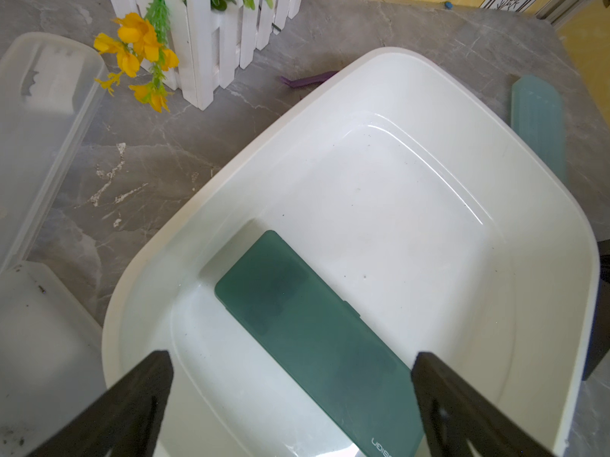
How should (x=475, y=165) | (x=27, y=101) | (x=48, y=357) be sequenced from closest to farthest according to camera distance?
(x=48, y=357) < (x=27, y=101) < (x=475, y=165)

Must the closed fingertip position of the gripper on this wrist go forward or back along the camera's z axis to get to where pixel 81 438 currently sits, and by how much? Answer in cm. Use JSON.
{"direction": "back", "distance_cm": 3.5}

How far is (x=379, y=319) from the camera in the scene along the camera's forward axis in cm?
25.6

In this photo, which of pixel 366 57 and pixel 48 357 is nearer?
pixel 48 357

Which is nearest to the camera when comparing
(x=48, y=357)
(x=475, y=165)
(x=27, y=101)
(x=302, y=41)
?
(x=48, y=357)

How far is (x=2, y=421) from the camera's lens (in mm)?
142

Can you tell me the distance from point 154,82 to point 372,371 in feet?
0.887

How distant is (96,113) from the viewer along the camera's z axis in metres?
0.226

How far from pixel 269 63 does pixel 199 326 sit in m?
0.281

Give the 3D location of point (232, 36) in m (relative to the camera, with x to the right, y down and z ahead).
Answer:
(-0.068, -0.167, 0.229)

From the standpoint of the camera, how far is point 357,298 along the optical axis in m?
0.254

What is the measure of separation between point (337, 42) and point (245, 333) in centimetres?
35.5

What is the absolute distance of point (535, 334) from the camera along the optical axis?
0.788ft

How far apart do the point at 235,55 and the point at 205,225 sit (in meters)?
0.178

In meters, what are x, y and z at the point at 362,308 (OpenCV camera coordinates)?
(0.055, 0.072, 0.254)

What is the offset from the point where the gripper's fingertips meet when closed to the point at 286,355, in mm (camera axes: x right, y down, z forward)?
(-8, 44, 104)

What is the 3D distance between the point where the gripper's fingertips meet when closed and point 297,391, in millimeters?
145

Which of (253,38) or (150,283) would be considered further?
(253,38)

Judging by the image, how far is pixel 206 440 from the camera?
18.2cm

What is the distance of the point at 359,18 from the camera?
36.8 centimetres

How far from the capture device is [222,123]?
262 millimetres

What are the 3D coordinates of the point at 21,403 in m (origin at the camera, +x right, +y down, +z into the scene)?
(-0.173, 0.100, 0.146)

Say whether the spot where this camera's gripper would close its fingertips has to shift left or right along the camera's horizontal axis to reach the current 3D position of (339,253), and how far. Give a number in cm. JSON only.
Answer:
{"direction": "right", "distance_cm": 4.0}

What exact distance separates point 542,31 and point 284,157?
0.613 m

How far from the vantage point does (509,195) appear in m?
0.293

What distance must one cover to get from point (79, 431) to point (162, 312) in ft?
0.455

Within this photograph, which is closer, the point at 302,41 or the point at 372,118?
the point at 372,118
